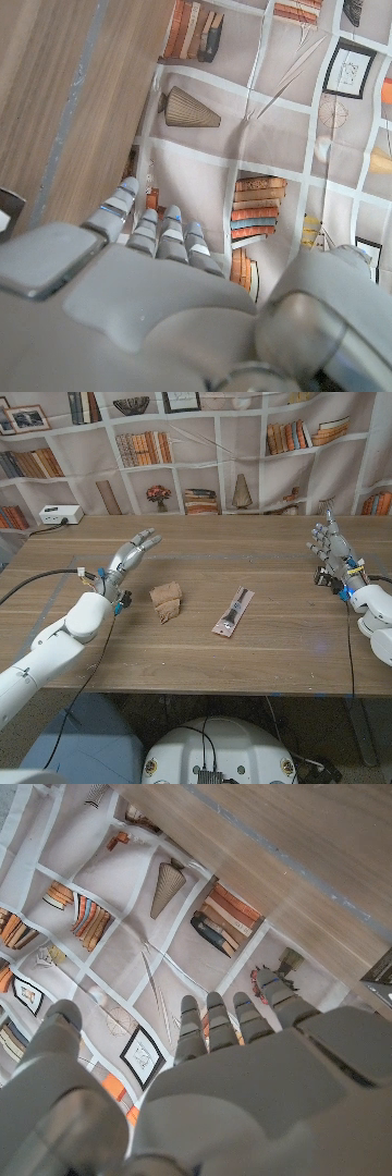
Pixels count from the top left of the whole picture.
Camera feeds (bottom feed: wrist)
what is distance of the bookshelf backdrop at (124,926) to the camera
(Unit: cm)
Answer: 62.2 cm or so.
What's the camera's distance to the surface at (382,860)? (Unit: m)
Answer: Roughly 0.166 m from the viewpoint.
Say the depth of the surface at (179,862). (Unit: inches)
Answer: 22.5 in from the camera.
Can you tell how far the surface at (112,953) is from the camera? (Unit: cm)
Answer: About 61.8 cm.
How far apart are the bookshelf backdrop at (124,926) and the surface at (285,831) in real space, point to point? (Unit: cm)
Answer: That's roughly 48.1 cm.
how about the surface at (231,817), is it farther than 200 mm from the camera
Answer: Yep.
